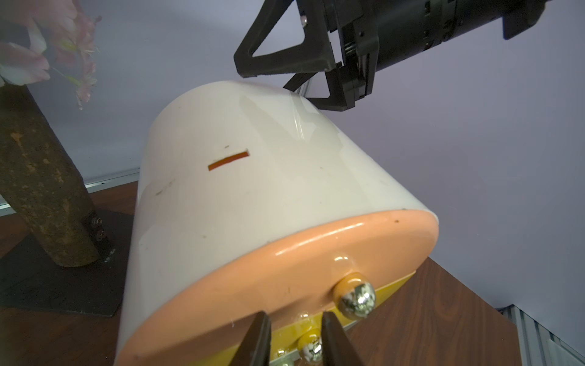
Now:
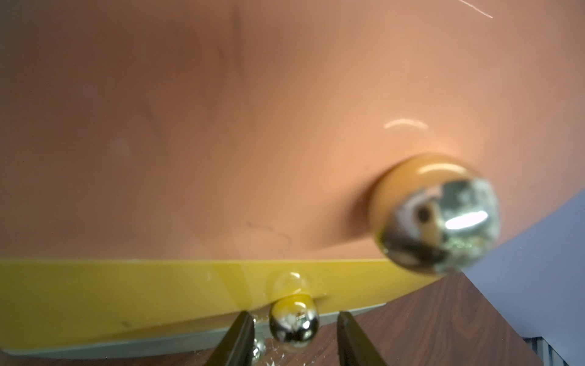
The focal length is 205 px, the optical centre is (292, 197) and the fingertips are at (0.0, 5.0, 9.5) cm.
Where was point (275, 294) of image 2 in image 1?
[298, 334]
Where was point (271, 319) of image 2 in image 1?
[298, 348]
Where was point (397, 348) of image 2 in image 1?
[392, 343]
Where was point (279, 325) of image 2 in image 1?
[304, 352]
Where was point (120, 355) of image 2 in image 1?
out of view
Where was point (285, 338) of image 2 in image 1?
[310, 359]
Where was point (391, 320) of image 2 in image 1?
[383, 321]
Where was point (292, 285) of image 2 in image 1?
[307, 326]
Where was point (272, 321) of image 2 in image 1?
[299, 349]
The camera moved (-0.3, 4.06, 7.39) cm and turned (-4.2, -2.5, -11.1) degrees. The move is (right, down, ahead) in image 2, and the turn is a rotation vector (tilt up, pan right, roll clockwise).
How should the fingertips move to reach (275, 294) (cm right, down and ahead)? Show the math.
Same point in image 1: (298, 334)
Lens distortion: small, but non-square pixels can throw off triangulation
Depth ≈ 9.5 cm
Right of the camera ≈ -0.8 cm
Down from the camera ≈ 4.2 cm
Offset = (right, down, depth) − fingertips = (-0.8, 4.2, 9.5) − (0.0, 5.0, 9.5) = (-0.8, -0.8, 0.0) cm
Between the fingers? yes
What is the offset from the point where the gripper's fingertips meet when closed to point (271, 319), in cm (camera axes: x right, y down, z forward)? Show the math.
Same point in image 1: (298, 348)
Lens distortion: small
Corrected for the turn = (298, 348) rotated by (4.2, 2.5, 11.1) degrees = (280, 325)
Parallax in x = 280 − 271 = 9 px, too small to triangulate
Depth ≈ 9.7 cm
Right of the camera ≈ -1.0 cm
Down from the camera ≈ 5.4 cm
Offset = (right, down, depth) − fingertips = (-1.0, 5.4, 9.7) − (0.0, 5.0, 9.5) = (-1.0, 0.4, 0.2) cm
Between the fingers? yes
